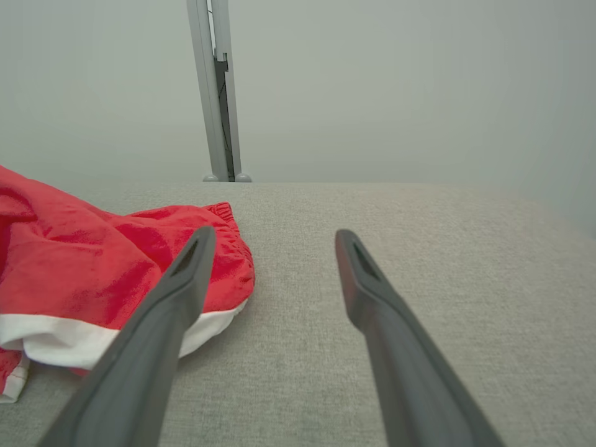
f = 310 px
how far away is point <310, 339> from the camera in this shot 196 millimetres.
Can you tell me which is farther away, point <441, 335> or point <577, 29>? Point <577, 29>.
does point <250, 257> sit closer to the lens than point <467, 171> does Yes.
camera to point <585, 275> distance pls 262 millimetres.
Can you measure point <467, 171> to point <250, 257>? 665 millimetres.
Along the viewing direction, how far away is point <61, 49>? 564 millimetres.
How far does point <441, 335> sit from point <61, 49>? 802 millimetres.
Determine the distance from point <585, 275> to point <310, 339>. 247 millimetres.
